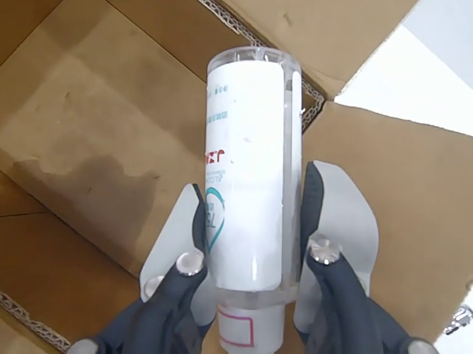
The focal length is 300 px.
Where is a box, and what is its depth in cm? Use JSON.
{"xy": [54, 12], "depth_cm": 32.5}
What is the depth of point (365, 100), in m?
0.38
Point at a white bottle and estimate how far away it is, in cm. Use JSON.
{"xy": [254, 101], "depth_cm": 10.2}
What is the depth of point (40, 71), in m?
0.32
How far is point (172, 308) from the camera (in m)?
0.08
